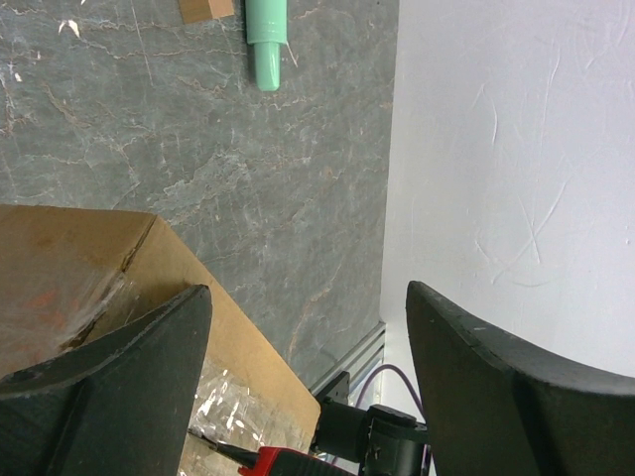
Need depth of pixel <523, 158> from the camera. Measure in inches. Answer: 26.9 inches
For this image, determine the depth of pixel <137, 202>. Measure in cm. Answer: 26.5 centimetres
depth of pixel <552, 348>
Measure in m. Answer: 0.702 metres
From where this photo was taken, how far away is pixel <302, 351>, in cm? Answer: 50.4 centimetres
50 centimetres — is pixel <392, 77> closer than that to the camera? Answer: no
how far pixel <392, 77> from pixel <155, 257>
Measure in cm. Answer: 67.0 centimetres
